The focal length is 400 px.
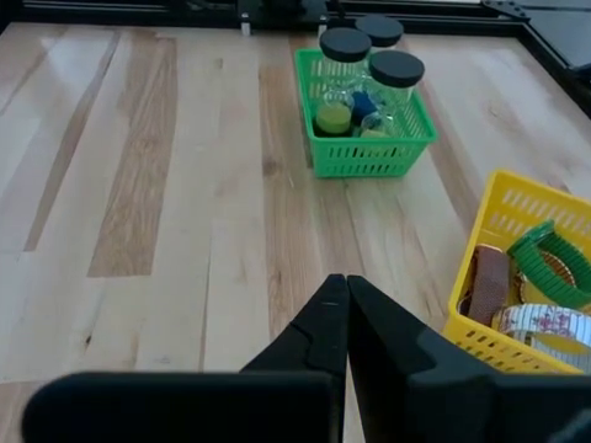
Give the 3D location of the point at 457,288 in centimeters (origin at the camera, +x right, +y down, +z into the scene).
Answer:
(10.3, 4.3, 25.2)

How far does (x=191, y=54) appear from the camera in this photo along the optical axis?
20.10 inches

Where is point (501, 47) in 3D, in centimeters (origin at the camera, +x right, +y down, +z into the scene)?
(30.8, -26.0, 58.3)

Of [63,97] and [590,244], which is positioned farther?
[63,97]

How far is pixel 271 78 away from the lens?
48.7cm

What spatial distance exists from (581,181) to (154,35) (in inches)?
21.42

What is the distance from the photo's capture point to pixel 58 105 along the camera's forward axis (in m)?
0.429

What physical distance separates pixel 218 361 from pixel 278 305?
0.057 m

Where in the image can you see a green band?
[554,263]

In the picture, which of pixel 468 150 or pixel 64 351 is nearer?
pixel 64 351

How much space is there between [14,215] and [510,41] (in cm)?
67.5

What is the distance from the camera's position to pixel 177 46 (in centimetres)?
52.2

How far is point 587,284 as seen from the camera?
28.5 cm

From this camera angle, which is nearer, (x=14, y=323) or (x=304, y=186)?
(x=14, y=323)

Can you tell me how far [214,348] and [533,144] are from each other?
15.76 inches

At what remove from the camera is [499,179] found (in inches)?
12.47

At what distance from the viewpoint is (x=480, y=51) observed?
57.0 cm

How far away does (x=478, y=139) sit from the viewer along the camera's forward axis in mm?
436

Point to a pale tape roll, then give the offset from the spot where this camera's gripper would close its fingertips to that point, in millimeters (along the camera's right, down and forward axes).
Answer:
(550, 332), offset (138, 48, 123)
